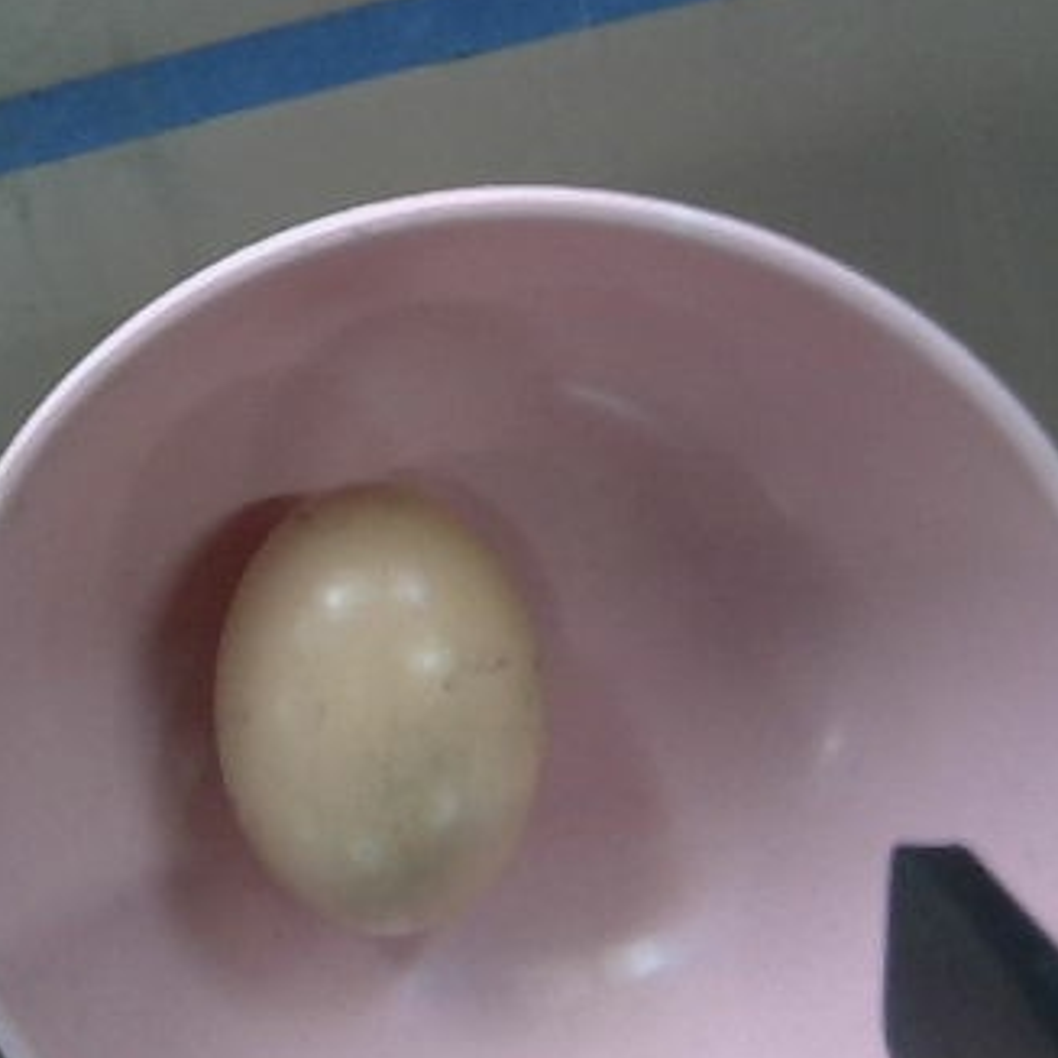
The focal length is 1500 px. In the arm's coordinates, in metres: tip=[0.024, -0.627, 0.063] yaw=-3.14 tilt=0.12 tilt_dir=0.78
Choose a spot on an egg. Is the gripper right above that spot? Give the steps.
Egg: pixel (376, 664)
Where the gripper would land: (420, 778)
Gap right in the image ≈ -0.005 m
Gap up in the image ≈ 0.014 m
Image right, in the arm's axes = (cos(yaw), sin(yaw)) = (cos(-3.14), sin(-3.14)) = (-1.000, -0.002)
Image up, in the arm's axes = (-sin(yaw), cos(yaw)) = (0.002, -1.000)
Move = gap right × image right + gap up × image up = -0.005 × (-1.000, -0.002) + 0.014 × (0.002, -1.000) = (0.005, -0.014) m
Target = tip + move = (0.024, -0.627) + (0.005, -0.014) = (0.029, -0.641) m
Distance to move = √(0.005² + (-0.014)²) = 0.015 m
Lined up (within 0.02 m)? 0.015 < 0.02, so yes
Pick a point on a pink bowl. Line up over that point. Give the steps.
Pink bowl: pixel (846, 632)
Where the gripper would land: (420, 778)
Gap right in the image ≈ 0.055 m
Gap up in the image ≈ 0.014 m
Image right, in the arm's axes = (cos(yaw), sin(yaw)) = (cos(-3.14), sin(-3.14)) = (-1.000, -0.002)
Image up, in the arm's axes = (-sin(yaw), cos(yaw)) = (0.002, -1.000)
Move = gap right × image right + gap up × image up = 0.055 × (-1.000, -0.002) + 0.014 × (0.002, -1.000) = (-0.055, -0.014) m
Target = tip + move = (0.024, -0.627) + (-0.055, -0.014) = (-0.031, -0.641) m
Distance to move = √((-0.055)² + (-0.014)²) = 0.057 m
Lined up to begin with (within 0.02 m)? 0.057 ≥ 0.02, so no
